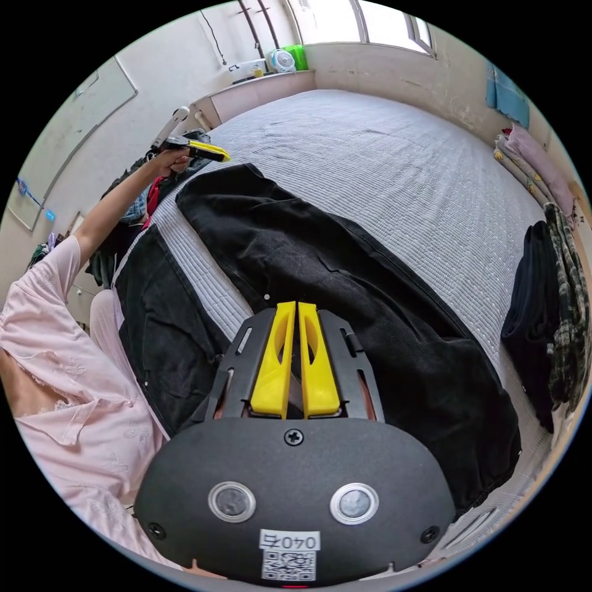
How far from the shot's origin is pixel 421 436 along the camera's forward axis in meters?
0.145

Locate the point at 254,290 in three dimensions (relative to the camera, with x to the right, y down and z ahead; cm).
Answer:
(-6.1, -1.6, 24.3)

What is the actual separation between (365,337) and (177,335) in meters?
0.287

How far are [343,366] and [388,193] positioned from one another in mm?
377

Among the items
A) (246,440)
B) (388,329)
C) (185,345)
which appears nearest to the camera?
(246,440)

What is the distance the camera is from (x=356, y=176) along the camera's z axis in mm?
321

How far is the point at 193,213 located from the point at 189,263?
144mm

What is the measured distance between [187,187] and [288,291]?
43.1 centimetres

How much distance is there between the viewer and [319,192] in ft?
1.035

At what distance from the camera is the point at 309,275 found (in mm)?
223

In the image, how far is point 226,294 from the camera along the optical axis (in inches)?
10.20

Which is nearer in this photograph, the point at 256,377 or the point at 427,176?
the point at 256,377

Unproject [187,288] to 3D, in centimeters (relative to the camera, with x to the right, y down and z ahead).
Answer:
(-19.2, -2.3, 26.9)

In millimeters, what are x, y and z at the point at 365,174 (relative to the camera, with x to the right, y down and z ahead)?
(161, -295, 321)

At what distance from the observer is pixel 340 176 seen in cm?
32.6

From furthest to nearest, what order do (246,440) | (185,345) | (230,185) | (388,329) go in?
(230,185) → (185,345) → (388,329) → (246,440)

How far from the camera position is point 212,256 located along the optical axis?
0.949 ft

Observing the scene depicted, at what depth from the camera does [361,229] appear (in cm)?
24.8

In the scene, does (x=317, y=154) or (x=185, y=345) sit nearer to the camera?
(x=185, y=345)

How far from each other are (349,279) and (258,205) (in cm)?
21.7

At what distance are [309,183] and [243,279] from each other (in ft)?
0.862

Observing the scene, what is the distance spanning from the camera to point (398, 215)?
27.5cm

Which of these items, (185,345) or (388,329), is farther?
(185,345)
